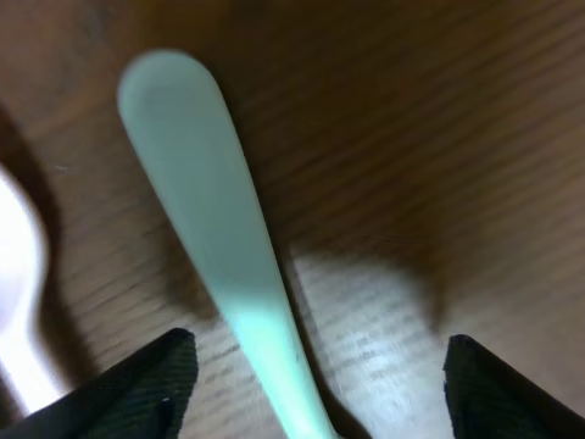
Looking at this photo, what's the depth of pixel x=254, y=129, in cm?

9.1 centimeters

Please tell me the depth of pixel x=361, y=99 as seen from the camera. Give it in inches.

3.4 inches

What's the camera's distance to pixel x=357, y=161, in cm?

9.1 centimeters

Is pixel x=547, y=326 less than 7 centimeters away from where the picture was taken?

No

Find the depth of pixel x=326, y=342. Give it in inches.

4.1 inches

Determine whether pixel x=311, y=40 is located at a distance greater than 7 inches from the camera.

No

